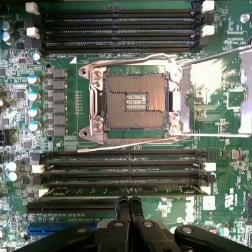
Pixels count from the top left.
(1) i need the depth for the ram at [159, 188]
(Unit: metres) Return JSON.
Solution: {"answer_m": 0.204}
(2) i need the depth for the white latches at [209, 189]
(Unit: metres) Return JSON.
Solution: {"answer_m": 0.193}
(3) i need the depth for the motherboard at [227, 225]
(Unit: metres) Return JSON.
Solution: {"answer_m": 0.213}
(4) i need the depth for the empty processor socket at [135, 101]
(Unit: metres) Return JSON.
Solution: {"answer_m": 0.206}
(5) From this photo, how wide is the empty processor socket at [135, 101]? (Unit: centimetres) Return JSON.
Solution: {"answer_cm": 5.6}
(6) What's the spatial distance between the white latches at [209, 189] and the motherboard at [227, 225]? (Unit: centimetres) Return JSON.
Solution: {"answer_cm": 5.1}
